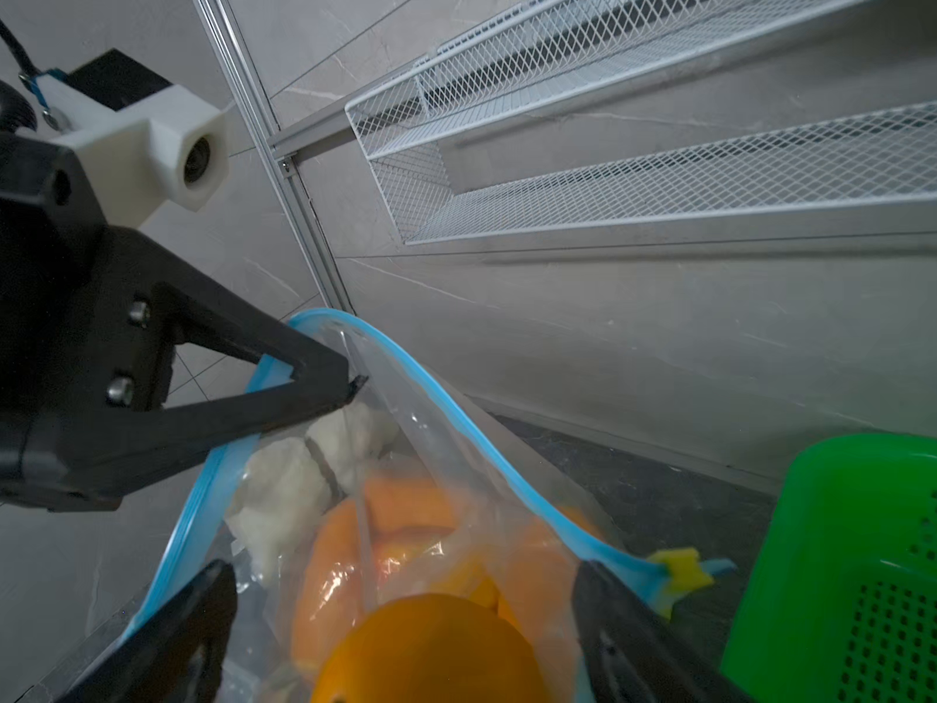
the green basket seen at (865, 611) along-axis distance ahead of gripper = 11 cm.
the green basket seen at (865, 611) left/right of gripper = Right.
